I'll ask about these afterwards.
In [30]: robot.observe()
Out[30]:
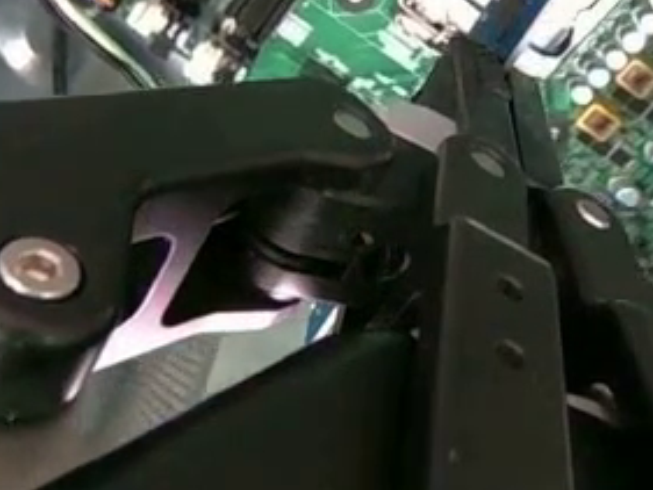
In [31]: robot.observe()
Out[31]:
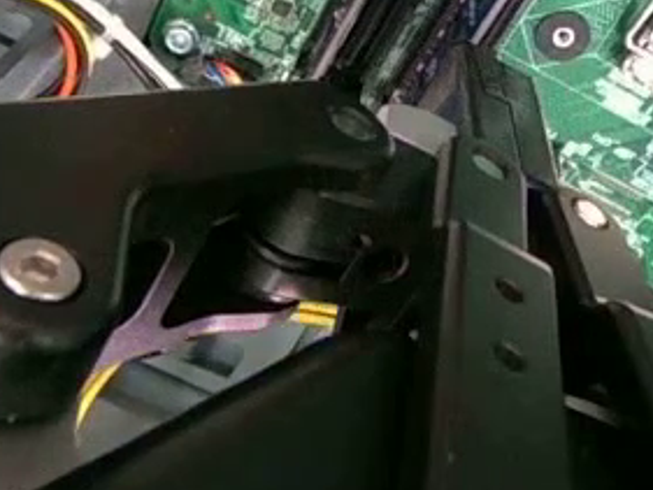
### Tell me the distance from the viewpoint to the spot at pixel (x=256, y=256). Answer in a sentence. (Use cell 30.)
The camera is separated from the spot at pixel (x=256, y=256) by 4.5 inches.

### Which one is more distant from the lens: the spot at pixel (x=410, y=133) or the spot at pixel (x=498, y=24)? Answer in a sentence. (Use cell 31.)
Given the spot at pixel (x=410, y=133) and the spot at pixel (x=498, y=24), the farther one from the lens is the spot at pixel (x=498, y=24).

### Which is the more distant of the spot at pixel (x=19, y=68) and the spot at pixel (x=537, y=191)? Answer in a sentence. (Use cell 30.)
As for the spot at pixel (x=19, y=68) and the spot at pixel (x=537, y=191), the farther away is the spot at pixel (x=19, y=68).

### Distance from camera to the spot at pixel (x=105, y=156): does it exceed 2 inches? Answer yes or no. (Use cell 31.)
Yes.

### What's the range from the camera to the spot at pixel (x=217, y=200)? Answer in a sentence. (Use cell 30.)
The distance from the camera to the spot at pixel (x=217, y=200) is 4.0 inches.

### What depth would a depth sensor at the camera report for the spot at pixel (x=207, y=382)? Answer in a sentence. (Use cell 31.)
The spot at pixel (x=207, y=382) has a depth from the camera of 11.4 inches.

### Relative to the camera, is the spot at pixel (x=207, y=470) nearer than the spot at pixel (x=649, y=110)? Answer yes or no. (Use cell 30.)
Yes.

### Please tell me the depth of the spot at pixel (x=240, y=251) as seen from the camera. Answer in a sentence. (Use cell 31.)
The camera is separated from the spot at pixel (x=240, y=251) by 4.5 inches.

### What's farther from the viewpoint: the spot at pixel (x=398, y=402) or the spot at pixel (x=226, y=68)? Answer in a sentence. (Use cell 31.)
Of the two, the spot at pixel (x=398, y=402) and the spot at pixel (x=226, y=68), the farther is the spot at pixel (x=226, y=68).

